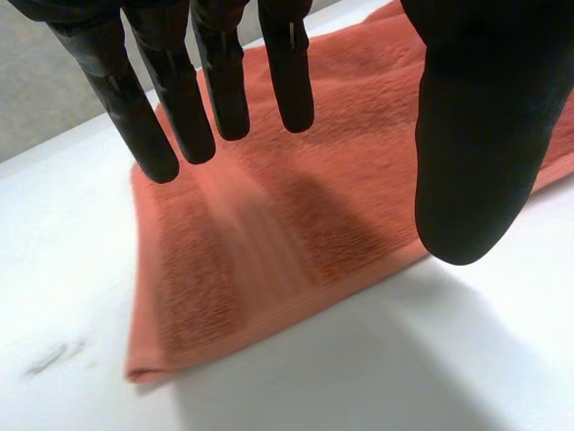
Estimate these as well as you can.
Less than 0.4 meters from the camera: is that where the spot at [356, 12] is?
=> nope
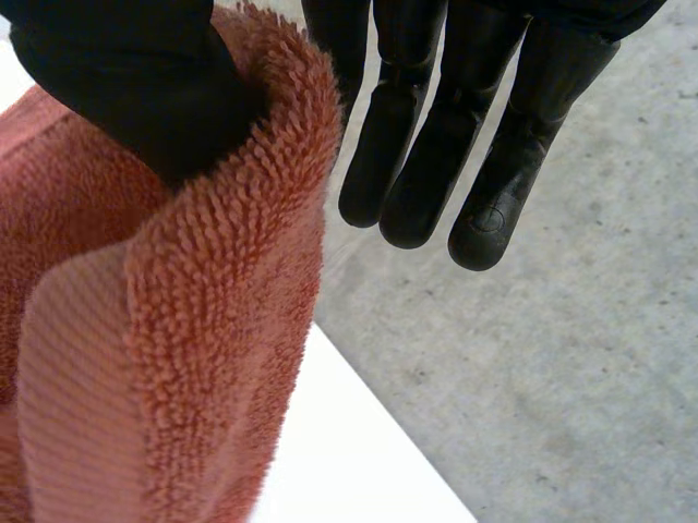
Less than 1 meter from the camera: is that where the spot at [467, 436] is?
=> yep
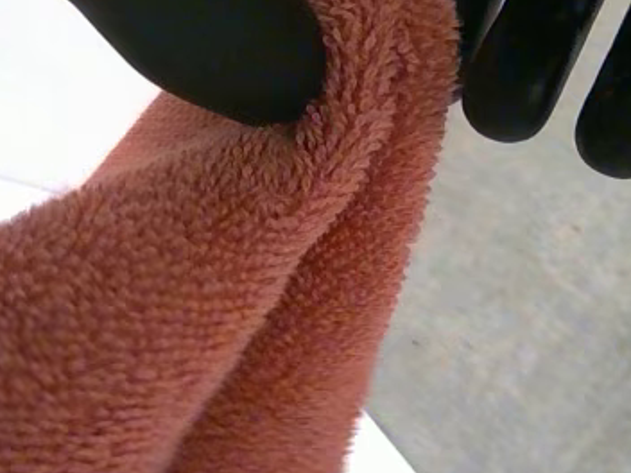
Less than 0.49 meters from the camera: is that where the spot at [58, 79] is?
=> nope
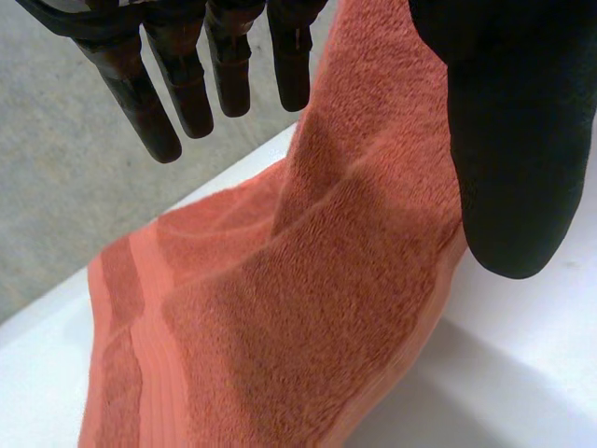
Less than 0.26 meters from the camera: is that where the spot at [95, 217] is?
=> nope
